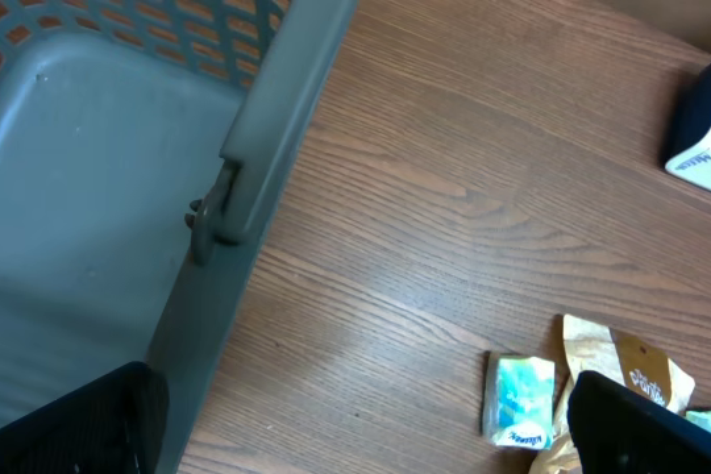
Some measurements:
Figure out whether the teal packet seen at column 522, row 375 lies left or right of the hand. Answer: Right
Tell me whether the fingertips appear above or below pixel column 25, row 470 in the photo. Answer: Above
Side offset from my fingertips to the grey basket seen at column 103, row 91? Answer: Left 21.4 centimetres
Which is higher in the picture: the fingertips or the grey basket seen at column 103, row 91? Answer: The grey basket seen at column 103, row 91
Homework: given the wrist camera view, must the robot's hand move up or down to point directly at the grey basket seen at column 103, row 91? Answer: Up
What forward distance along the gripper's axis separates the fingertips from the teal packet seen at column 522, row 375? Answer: 19.8 centimetres
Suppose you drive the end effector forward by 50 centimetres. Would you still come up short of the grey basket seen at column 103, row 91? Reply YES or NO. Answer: NO
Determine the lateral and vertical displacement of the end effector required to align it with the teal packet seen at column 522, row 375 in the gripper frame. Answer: Right 13.2 centimetres and down 18.7 centimetres
